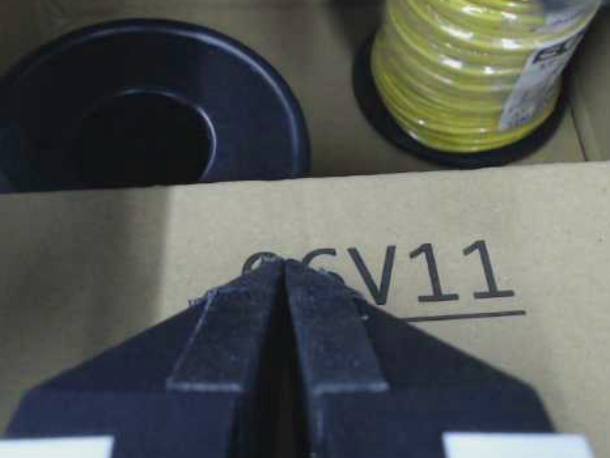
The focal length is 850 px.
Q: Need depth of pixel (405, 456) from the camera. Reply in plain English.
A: From where the picture was taken, pixel (405, 456) is about 79 millimetres away.
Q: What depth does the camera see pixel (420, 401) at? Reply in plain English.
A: Pixel (420, 401) sits 85 millimetres from the camera.
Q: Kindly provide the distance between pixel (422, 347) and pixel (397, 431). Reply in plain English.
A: The distance from pixel (422, 347) to pixel (397, 431) is 22 millimetres.
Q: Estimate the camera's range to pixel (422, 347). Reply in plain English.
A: In camera coordinates, pixel (422, 347) has a depth of 102 millimetres.
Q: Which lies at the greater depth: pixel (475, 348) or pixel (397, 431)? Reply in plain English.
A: Measured from the camera, the farther of pixel (475, 348) and pixel (397, 431) is pixel (475, 348).
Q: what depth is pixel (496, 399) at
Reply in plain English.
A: The estimated depth of pixel (496, 399) from the camera is 85 millimetres.
